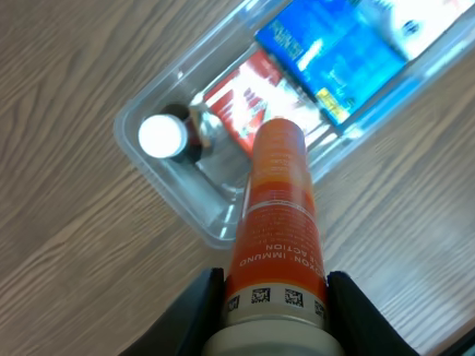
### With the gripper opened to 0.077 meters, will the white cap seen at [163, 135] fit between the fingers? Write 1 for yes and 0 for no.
1

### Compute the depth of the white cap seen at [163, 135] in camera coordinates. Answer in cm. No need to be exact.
About 24 centimeters from the camera.

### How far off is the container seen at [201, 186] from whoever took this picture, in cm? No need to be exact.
The depth is 36 centimeters.

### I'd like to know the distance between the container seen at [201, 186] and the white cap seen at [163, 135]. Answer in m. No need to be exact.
They're about 0.12 meters apart.

